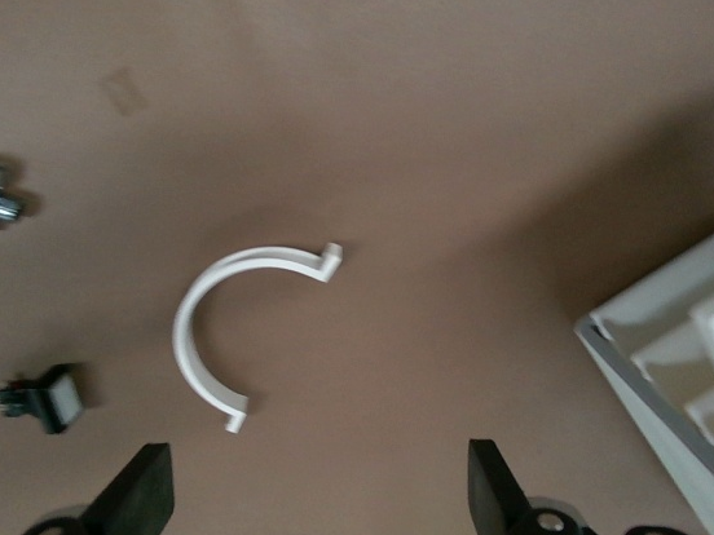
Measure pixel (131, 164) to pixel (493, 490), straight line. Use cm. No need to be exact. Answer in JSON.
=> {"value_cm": 35}
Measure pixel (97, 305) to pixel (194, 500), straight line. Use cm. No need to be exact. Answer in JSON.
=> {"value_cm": 23}
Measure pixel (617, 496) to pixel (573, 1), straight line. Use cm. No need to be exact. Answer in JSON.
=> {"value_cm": 52}
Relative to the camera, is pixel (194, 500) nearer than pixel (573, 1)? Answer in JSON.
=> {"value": false}
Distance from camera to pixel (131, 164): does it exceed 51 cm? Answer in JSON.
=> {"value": false}
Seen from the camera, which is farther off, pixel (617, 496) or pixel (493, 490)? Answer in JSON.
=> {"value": "pixel (617, 496)"}
